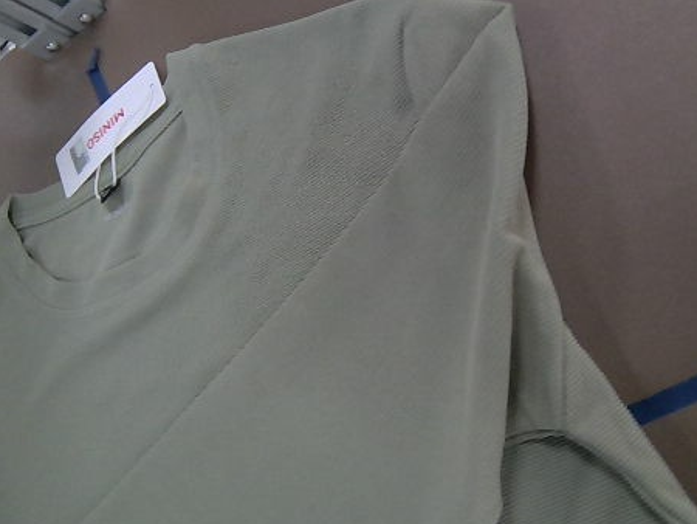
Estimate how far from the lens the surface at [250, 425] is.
39.8 centimeters
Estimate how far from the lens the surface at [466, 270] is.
34.8 centimeters
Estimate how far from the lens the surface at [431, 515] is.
33.4 centimeters
